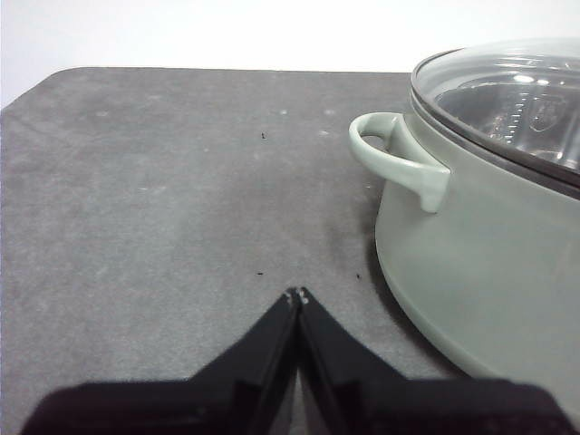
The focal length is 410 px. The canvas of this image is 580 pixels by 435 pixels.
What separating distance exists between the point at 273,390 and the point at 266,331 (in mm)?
16

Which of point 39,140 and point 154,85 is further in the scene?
point 154,85

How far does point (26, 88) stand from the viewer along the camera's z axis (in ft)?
2.396

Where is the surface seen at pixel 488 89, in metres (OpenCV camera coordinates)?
(0.142, -0.096, 0.307)

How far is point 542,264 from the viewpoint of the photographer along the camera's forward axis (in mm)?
170

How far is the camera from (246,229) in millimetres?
354

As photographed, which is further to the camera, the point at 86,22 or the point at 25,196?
the point at 86,22

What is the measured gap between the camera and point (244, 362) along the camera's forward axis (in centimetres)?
8.4

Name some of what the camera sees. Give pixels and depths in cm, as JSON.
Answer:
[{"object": "steamer", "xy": [480, 263], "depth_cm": 19.3}]

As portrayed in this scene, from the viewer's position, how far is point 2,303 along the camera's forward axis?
0.916 ft

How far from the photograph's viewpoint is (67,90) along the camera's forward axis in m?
0.621

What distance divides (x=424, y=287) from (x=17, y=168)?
1.376ft

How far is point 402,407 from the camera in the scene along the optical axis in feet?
0.173

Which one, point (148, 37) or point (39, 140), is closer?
point (39, 140)

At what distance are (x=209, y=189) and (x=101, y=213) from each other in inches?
3.88

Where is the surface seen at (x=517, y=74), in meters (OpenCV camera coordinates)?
(0.167, -0.108, 0.312)

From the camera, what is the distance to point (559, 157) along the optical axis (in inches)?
12.69

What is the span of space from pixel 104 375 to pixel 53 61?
667 millimetres
